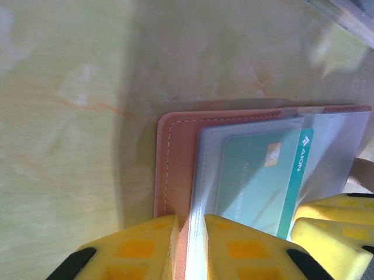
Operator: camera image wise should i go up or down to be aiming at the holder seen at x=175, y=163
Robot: Should be up.
